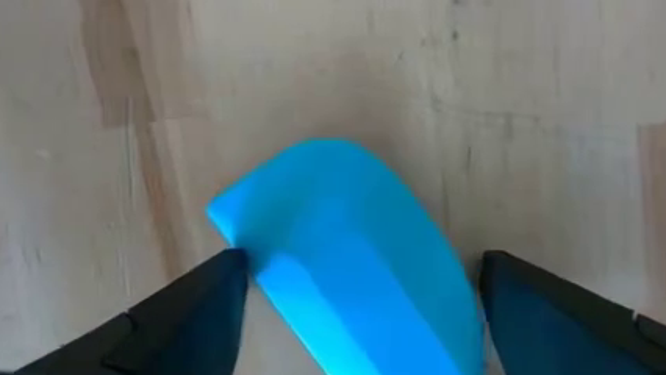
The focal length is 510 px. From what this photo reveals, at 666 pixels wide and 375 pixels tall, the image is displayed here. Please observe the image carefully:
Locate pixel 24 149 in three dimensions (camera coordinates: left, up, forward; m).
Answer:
(0.047, 0.006, 0.075)

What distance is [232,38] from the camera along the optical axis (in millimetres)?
72

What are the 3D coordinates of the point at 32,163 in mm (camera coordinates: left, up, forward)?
(46, 4, 76)

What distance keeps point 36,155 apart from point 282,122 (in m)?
0.04

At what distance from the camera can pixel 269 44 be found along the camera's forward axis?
72mm

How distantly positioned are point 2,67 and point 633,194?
0.10m

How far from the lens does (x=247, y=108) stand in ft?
0.24

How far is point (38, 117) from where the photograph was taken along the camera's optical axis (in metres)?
0.07

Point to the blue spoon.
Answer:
(352, 286)

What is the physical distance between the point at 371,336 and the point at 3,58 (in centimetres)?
6.9

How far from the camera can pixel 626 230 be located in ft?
0.26

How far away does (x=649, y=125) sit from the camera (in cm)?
7.5

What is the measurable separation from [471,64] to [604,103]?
0.02 metres

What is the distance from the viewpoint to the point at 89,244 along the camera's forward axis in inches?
3.11

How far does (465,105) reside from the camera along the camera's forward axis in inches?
2.93
